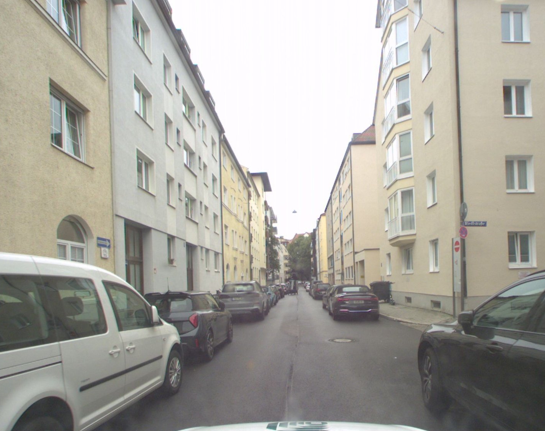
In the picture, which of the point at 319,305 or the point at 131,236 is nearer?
the point at 131,236

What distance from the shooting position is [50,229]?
30.8 ft

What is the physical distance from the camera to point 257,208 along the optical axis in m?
59.7

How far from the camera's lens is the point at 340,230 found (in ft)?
157

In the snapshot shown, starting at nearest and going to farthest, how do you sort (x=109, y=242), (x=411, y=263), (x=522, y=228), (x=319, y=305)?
(x=109, y=242) < (x=522, y=228) < (x=411, y=263) < (x=319, y=305)

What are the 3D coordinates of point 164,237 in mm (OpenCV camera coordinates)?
(-4780, 1024, 16911)

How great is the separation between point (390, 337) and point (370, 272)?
21521 millimetres

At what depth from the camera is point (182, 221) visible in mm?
19611

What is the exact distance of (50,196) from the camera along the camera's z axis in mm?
9566

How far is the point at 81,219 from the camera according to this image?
35.7 ft

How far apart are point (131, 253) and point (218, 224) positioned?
14.4 metres

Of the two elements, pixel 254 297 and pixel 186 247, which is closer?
pixel 254 297

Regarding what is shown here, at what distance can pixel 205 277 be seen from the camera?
23.4 metres

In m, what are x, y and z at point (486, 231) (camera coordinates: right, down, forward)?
(7.80, 0.59, 13.28)

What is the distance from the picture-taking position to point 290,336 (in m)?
9.82

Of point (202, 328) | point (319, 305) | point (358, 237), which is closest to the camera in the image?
point (202, 328)

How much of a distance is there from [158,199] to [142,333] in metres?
12.8

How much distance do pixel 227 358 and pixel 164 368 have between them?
2.66 meters

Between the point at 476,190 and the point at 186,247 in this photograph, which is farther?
the point at 186,247

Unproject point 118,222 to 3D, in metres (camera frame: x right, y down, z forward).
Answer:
(-5.07, 0.30, 12.77)

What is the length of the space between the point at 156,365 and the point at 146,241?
1157 cm

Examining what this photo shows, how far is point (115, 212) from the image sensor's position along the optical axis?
41.4ft

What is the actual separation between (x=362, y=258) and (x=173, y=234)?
18.6m
